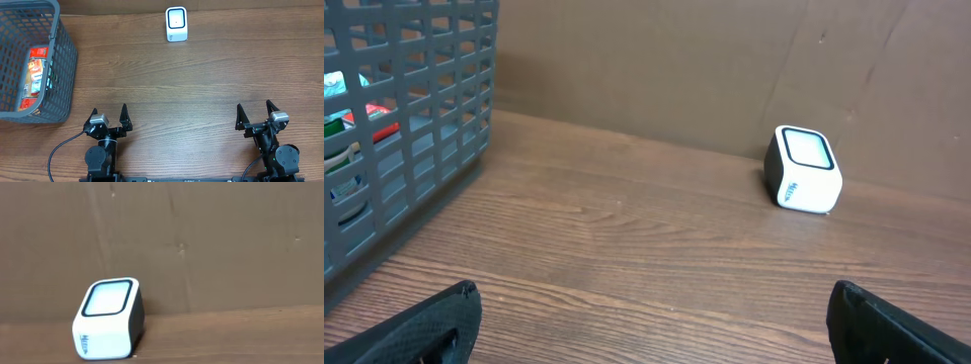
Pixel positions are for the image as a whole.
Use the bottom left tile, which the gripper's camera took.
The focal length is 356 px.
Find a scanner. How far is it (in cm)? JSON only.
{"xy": [107, 318], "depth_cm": 52.1}
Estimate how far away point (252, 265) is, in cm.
59.5
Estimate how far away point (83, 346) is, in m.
0.529
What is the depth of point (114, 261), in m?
0.642
